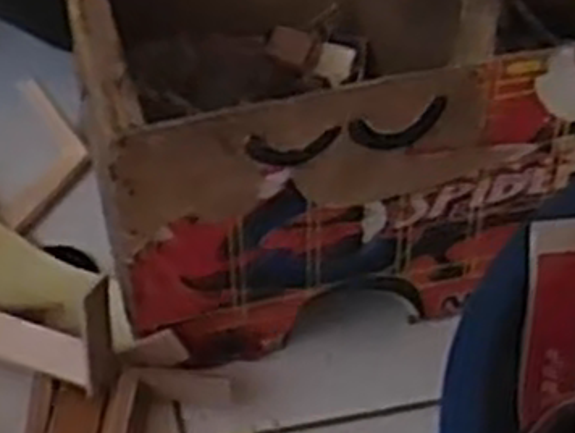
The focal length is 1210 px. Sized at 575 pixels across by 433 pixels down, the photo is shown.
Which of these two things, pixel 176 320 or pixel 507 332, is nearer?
pixel 507 332

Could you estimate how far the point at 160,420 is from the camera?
0.62m

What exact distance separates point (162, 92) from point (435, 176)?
159 millimetres

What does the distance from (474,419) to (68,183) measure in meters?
0.34

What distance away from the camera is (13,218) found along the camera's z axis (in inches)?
28.02

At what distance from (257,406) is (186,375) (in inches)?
1.56

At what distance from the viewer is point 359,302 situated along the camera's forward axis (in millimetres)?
672

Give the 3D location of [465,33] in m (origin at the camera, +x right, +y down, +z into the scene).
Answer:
(0.079, -0.081, 0.535)

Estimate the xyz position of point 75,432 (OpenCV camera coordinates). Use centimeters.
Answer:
(-10.4, 10.6, 60.0)

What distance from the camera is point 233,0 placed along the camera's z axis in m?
0.67

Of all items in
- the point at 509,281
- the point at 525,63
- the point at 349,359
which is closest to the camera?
the point at 509,281

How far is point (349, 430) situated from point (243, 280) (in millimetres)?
95

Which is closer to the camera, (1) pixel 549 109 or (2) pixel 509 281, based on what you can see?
(2) pixel 509 281

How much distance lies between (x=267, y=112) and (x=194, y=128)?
3.3cm

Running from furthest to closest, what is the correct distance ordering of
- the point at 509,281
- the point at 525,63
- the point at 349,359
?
1. the point at 349,359
2. the point at 525,63
3. the point at 509,281

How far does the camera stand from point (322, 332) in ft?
2.17

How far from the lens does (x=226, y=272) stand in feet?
1.95

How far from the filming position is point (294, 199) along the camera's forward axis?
0.57 metres

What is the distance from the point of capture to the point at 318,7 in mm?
694

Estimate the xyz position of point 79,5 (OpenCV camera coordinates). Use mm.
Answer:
(-99, -101, 577)

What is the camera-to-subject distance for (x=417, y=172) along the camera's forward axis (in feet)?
1.92

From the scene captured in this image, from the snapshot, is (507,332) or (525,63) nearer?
(507,332)

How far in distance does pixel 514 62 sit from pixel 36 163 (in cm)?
33.0
